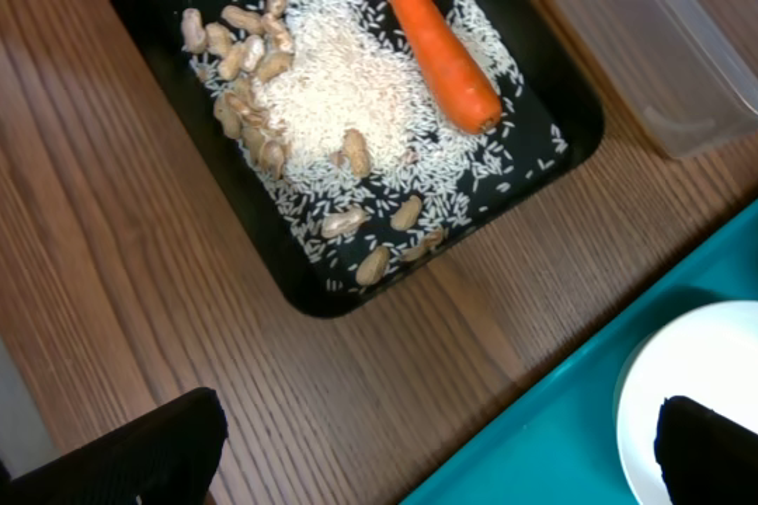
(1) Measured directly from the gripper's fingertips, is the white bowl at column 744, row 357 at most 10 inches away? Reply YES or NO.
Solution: YES
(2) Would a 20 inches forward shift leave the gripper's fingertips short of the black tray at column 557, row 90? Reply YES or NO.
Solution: NO
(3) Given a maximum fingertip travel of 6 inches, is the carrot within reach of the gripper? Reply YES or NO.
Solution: NO
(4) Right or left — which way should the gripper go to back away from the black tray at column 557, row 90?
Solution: Left
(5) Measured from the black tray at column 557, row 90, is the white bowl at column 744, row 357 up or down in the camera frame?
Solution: Down
